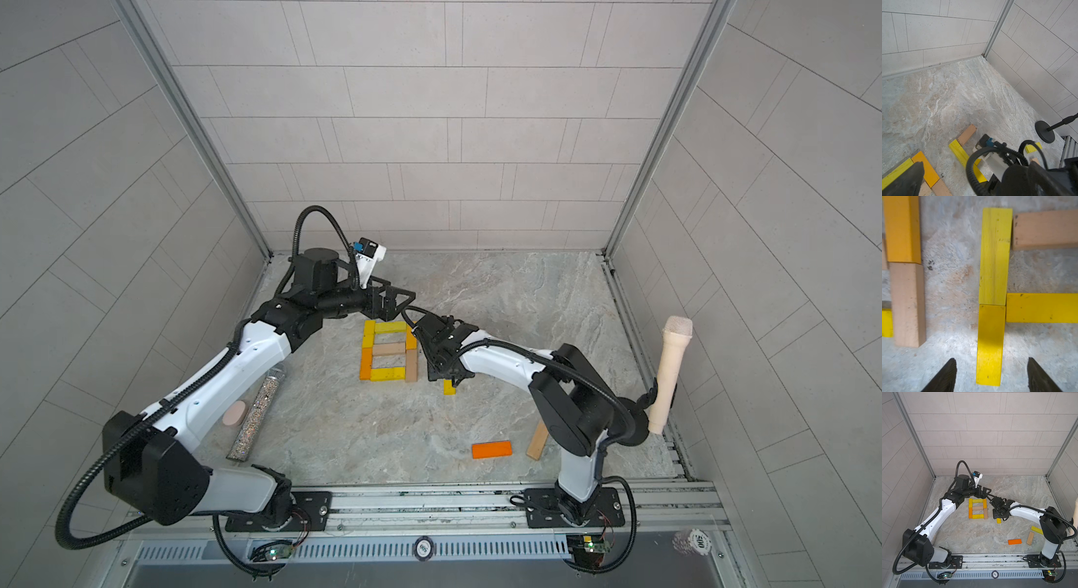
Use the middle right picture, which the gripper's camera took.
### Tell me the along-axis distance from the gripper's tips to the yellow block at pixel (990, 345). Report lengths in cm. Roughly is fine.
roughly 3cm

